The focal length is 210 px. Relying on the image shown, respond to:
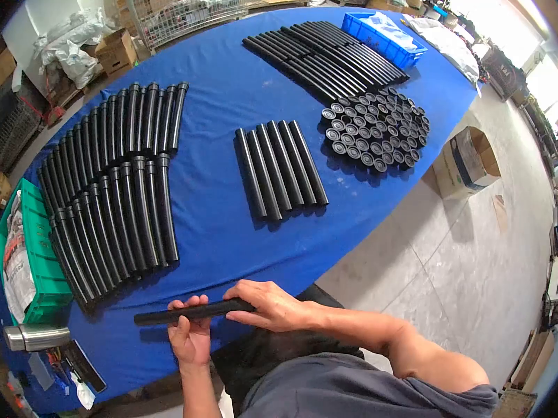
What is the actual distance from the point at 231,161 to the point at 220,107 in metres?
0.177

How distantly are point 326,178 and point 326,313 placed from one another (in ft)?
0.945

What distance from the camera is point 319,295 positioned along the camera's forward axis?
0.533 meters

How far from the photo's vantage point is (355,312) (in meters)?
0.334

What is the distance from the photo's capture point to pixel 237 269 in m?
0.399

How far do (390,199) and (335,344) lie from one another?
1.214ft

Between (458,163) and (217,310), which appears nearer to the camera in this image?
(217,310)

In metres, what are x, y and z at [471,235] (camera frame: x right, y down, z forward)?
(1.496, 0.201, 1.139)

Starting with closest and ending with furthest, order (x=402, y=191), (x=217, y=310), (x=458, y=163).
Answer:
(x=217, y=310) → (x=402, y=191) → (x=458, y=163)

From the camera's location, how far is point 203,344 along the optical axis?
0.319 metres

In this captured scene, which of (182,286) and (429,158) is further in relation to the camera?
(429,158)

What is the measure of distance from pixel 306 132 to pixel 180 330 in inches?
19.93

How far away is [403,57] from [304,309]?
89.6cm

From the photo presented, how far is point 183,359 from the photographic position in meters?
0.282

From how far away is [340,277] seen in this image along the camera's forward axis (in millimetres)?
1054

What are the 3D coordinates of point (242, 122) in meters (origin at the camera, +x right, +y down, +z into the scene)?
(-0.092, -0.219, 0.502)

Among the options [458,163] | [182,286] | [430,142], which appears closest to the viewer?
[182,286]

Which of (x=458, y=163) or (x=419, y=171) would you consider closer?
(x=419, y=171)

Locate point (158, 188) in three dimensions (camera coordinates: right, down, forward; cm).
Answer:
(-26.4, -4.5, 41.6)

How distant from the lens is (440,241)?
1130mm

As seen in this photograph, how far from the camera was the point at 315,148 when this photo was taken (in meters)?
0.492

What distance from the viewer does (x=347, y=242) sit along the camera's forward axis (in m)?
0.441

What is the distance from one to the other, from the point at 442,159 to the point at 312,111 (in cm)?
121.0
